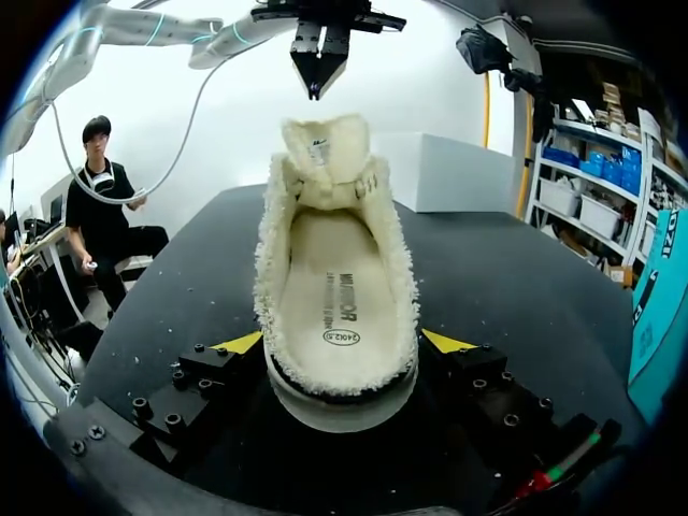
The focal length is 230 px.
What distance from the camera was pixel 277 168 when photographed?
4.76 inches

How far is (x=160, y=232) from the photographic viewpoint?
3.145ft

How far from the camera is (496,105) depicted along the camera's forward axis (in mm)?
1263

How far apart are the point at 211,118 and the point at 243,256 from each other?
1.346 metres

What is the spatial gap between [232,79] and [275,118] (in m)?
0.410

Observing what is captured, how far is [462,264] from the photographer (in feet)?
0.733

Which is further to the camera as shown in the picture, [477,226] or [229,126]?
[229,126]

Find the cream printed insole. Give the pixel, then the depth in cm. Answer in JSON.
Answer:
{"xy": [335, 291], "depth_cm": 13.8}

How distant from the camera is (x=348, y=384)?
76 mm

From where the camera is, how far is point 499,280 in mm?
196

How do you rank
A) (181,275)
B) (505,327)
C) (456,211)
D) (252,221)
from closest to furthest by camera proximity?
(505,327)
(181,275)
(252,221)
(456,211)

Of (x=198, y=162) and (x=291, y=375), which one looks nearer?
(x=291, y=375)

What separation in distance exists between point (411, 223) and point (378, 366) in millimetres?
284

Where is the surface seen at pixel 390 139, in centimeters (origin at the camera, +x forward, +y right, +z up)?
(42.3, 9.4, 24.3)

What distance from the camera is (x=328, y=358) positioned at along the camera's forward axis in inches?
3.58

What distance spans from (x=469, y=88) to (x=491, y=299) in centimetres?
184.0

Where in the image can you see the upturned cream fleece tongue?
(325, 145)

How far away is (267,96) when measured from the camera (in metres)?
1.046

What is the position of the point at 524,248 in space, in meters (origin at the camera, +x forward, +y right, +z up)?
(0.269, 0.273, 0.011)
